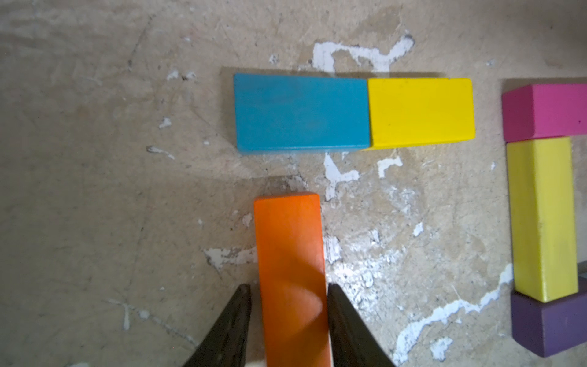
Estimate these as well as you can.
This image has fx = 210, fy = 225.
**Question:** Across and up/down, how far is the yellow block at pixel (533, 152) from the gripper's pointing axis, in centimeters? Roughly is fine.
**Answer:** It's 14 centimeters right and 5 centimeters up.

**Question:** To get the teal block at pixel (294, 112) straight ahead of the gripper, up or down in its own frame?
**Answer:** Move the gripper up.

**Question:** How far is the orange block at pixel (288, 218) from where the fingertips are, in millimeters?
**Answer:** 38 millimeters in a straight line.

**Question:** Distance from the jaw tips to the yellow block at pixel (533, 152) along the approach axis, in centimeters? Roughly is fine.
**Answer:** Still 5 centimeters.

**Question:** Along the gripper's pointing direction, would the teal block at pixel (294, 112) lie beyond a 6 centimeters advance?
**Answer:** No.

